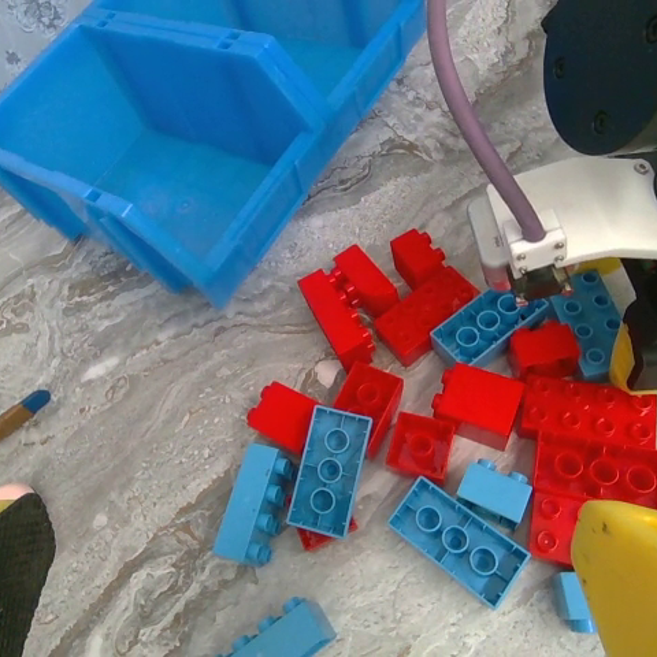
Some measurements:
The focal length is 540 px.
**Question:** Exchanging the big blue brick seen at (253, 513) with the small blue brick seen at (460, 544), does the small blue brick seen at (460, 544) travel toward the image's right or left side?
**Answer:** left

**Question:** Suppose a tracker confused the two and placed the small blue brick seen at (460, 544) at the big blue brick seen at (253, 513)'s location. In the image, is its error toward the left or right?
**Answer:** left

